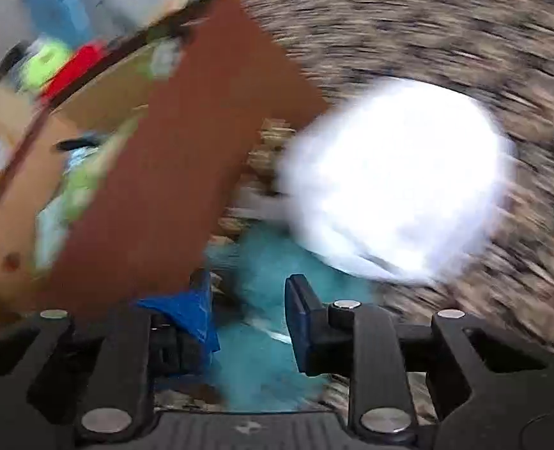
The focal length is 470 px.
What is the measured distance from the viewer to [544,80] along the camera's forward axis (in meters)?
0.204

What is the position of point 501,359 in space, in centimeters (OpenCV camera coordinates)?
(4.0, 2.5, 7.6)

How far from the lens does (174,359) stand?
99 millimetres

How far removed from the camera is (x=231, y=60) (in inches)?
9.29

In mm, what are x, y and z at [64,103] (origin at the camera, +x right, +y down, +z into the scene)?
(-225, -124, 454)

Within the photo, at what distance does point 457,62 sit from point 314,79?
0.127m

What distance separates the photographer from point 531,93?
0.207 meters

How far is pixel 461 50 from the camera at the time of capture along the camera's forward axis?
25.7 centimetres

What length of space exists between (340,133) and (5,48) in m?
1.665

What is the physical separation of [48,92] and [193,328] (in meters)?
0.931

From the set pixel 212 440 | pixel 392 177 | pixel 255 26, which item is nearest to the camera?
pixel 212 440

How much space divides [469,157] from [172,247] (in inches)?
5.35

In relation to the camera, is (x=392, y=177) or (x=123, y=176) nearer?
(x=392, y=177)

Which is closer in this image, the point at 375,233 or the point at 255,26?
the point at 375,233

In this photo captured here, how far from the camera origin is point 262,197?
0.793ft

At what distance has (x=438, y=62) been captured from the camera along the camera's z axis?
0.872 feet

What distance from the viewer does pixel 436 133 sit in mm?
175

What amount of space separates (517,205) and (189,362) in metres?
0.154

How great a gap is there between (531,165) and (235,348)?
0.153 metres

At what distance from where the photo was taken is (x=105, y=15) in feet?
2.652

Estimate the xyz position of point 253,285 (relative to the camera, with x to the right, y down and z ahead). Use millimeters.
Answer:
(-10, 26, 202)

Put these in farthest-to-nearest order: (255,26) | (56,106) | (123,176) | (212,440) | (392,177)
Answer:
(56,106), (255,26), (123,176), (392,177), (212,440)

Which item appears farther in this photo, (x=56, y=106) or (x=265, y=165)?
(x=56, y=106)
